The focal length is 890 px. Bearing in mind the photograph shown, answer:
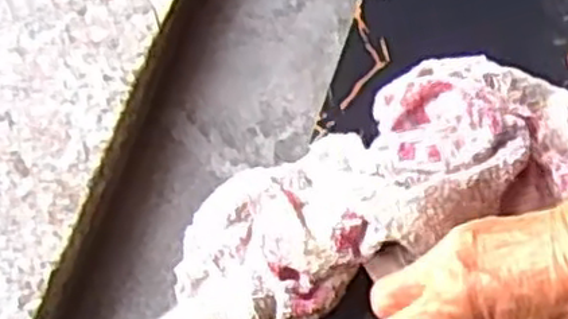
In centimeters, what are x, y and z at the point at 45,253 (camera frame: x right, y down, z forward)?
(-12.2, 4.8, 45.1)

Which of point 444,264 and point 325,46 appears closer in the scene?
point 444,264

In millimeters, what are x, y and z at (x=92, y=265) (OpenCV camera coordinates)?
(-106, 59, 488)

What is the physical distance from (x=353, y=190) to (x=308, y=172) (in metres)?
0.049

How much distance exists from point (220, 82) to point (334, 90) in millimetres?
67

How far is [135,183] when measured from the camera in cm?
50.2

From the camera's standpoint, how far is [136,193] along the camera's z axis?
0.500 meters

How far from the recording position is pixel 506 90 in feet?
1.622

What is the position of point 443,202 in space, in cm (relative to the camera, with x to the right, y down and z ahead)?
(7.8, 2.1, 43.4)

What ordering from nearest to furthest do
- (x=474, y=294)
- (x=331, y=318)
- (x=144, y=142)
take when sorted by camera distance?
(x=474, y=294), (x=331, y=318), (x=144, y=142)

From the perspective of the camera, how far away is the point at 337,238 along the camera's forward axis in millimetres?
432

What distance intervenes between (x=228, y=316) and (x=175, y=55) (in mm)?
167

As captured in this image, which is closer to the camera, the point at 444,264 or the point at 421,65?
the point at 444,264

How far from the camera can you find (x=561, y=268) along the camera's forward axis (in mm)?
371

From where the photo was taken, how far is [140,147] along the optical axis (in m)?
0.509

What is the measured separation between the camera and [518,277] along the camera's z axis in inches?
14.67

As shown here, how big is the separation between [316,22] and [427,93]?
0.297 feet

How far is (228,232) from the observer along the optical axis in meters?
0.459

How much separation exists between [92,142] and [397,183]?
16.4cm

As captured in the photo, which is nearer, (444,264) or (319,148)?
(444,264)

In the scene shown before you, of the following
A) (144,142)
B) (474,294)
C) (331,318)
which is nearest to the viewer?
(474,294)

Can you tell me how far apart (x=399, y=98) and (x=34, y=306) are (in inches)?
8.60

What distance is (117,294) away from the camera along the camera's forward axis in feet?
1.568
